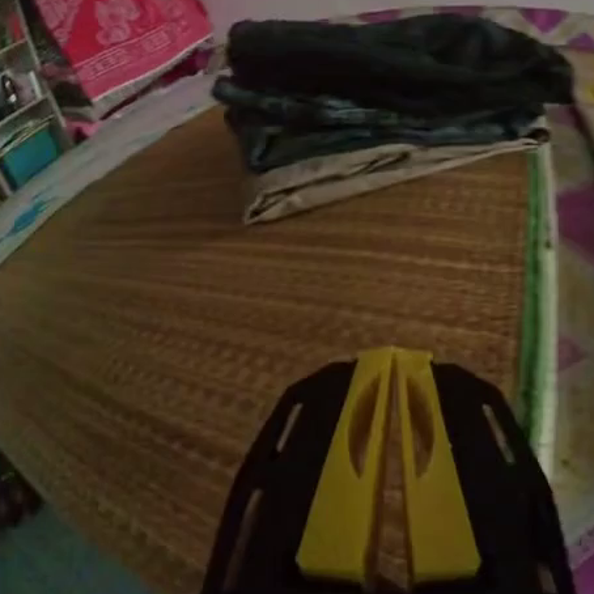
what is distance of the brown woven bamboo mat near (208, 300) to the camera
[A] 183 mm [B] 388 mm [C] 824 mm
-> B
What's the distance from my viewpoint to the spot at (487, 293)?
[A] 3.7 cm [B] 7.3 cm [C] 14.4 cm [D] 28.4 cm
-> D
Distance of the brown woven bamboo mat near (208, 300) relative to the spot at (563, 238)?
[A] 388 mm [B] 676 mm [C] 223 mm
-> A
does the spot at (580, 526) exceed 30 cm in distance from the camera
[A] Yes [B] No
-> B
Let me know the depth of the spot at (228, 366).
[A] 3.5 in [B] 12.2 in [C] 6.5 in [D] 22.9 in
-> B
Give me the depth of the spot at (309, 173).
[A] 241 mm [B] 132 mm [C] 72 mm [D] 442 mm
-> D
